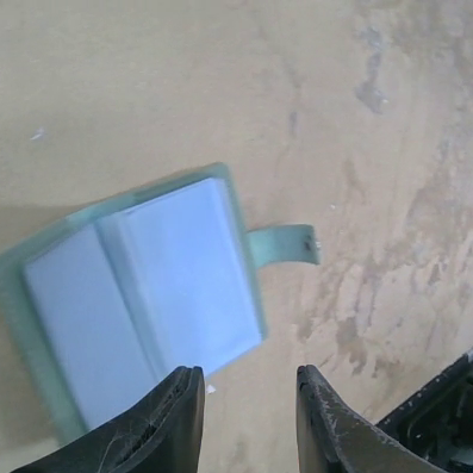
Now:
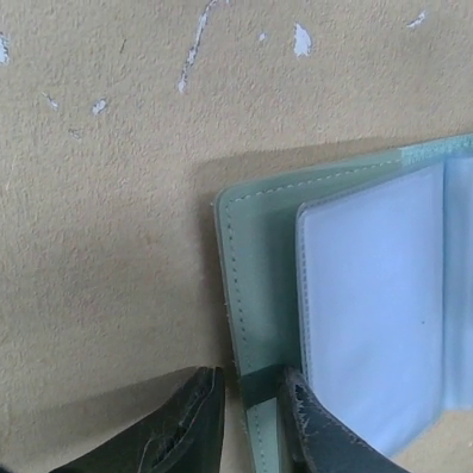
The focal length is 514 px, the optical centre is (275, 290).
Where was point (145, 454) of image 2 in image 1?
on the gripper
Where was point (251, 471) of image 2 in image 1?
out of view
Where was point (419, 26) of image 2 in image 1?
[38, 137]
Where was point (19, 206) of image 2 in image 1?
out of view
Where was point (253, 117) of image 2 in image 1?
out of view
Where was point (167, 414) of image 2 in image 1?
on the gripper
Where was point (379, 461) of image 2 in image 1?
on the gripper
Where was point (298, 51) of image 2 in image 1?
out of view
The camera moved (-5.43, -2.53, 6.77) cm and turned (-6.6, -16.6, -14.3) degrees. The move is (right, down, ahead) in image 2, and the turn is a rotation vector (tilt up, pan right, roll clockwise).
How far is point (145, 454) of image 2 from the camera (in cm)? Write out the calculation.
Match in image 1: it moves with the camera, so can't triangulate
Depth ≈ 8.1 cm
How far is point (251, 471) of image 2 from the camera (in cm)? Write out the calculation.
Match in image 1: out of view, so can't triangulate
Depth ≈ 17.2 cm
